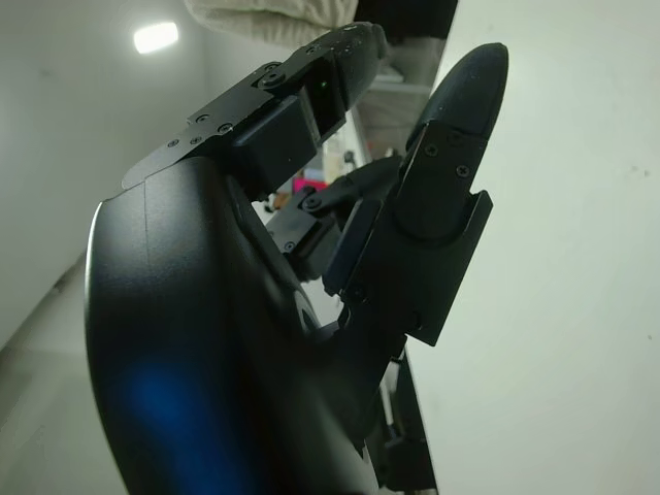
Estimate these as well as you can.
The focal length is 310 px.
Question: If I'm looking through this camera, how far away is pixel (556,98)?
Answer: Roughly 25.6 cm.

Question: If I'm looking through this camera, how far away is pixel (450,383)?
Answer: Roughly 41.8 cm.

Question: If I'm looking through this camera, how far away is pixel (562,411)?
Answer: Roughly 23.8 cm.

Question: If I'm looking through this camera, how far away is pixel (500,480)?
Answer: Roughly 30.2 cm.

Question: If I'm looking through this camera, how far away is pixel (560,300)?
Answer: Roughly 24.4 cm.

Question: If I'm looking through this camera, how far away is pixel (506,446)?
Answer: Roughly 29.9 cm.

